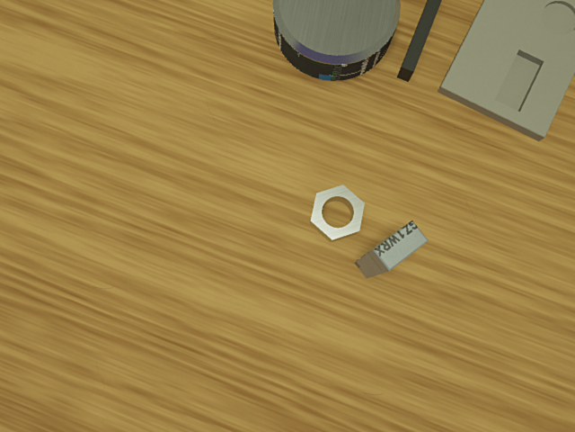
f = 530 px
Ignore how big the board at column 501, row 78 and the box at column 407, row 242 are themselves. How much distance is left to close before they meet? 11.2 centimetres
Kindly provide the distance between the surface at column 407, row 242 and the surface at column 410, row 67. 14.5 centimetres
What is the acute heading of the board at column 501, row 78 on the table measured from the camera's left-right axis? 62 degrees
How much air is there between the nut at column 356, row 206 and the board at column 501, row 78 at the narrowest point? 9.9 centimetres
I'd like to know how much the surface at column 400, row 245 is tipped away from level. 0 degrees
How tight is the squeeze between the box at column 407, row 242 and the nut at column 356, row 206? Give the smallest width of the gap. 1.4 centimetres
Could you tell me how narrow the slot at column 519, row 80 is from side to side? 1.9 centimetres
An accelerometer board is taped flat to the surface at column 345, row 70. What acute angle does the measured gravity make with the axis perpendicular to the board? 90 degrees
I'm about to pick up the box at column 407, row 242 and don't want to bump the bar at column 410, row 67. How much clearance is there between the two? 11.4 centimetres
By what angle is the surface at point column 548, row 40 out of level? 0 degrees
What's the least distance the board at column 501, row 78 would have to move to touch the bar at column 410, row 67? 2.1 centimetres
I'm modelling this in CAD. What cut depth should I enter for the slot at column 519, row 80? 0.7 centimetres
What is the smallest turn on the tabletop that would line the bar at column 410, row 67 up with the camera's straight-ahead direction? 23 degrees
